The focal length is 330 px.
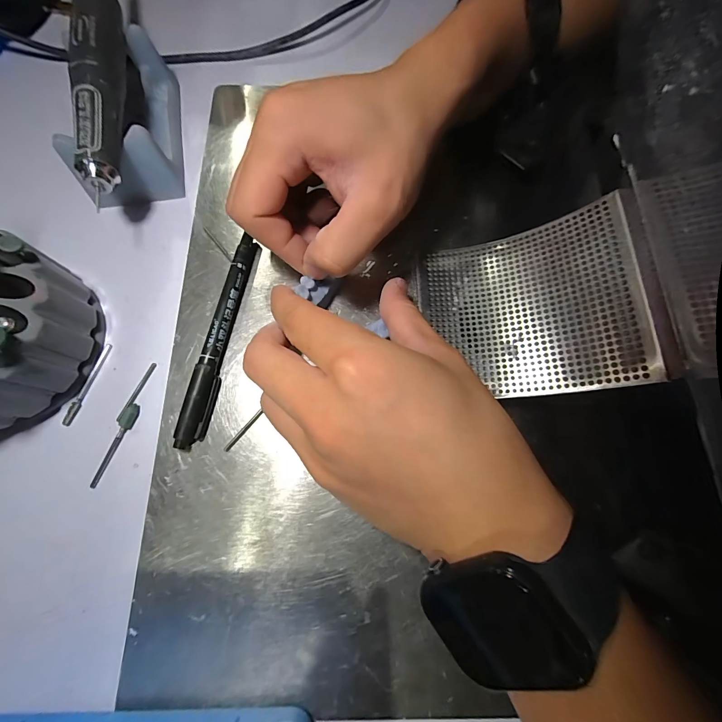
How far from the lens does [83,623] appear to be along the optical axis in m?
0.162

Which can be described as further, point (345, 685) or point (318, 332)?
point (345, 685)

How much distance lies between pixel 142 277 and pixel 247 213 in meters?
0.105

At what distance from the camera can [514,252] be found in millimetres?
198

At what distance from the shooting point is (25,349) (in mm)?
155

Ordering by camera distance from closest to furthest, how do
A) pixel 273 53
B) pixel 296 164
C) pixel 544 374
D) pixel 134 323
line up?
pixel 296 164
pixel 544 374
pixel 134 323
pixel 273 53

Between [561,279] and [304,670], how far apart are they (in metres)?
0.236

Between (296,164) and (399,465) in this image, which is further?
(296,164)

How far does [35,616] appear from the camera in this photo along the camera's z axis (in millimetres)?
164

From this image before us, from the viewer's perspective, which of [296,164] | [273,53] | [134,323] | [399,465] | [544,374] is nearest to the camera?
[399,465]

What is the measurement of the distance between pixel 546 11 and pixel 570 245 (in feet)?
0.446

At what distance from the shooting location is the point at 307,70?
10.89 inches

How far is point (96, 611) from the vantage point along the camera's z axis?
16.4 centimetres

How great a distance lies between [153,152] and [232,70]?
124mm

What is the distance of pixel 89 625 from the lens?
162mm

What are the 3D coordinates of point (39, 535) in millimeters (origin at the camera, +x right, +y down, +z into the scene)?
(-169, 92, 174)

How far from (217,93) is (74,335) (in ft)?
0.710

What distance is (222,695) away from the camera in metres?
0.155

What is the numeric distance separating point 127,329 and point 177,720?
19.6cm

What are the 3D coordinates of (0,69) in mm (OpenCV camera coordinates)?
(-287, -232, 264)

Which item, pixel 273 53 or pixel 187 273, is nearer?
pixel 187 273

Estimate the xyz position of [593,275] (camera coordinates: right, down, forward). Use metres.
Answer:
(0.118, -0.044, 0.169)

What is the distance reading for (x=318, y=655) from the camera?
160 mm
